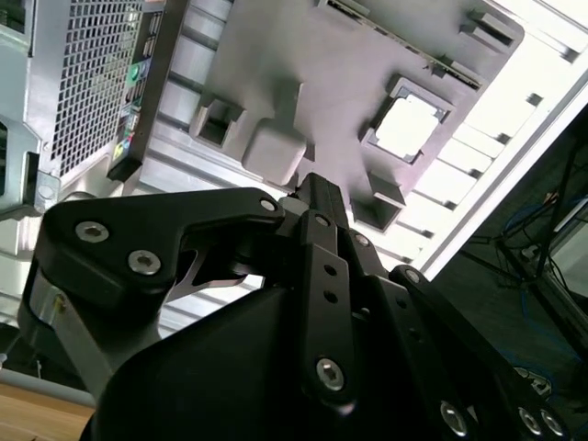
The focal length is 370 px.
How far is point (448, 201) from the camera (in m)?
0.375
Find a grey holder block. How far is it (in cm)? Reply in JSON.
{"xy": [217, 117], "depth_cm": 31.8}
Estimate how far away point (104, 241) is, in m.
0.075
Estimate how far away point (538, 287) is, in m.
1.042
